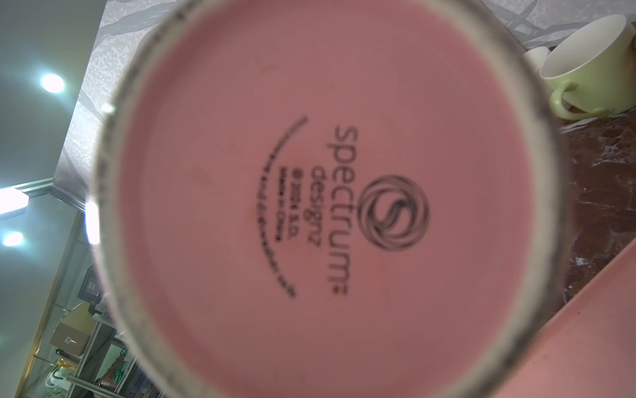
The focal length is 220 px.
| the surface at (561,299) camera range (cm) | 27 |
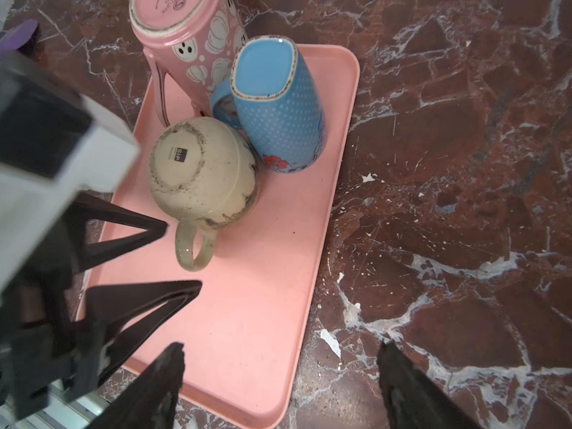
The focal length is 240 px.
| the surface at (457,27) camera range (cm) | 26 |
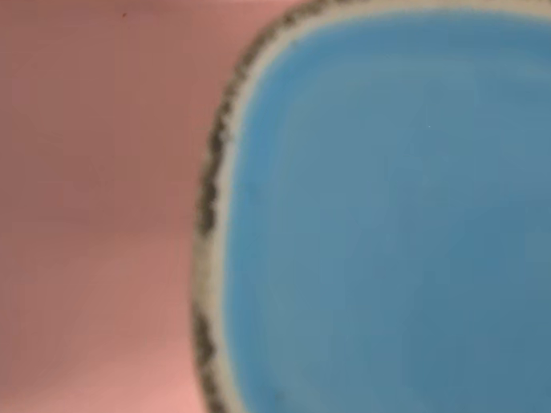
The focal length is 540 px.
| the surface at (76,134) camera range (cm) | 21 |
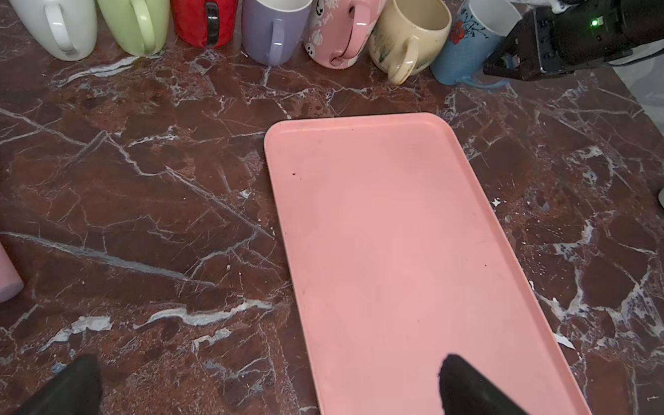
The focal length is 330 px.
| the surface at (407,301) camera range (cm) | 38 |
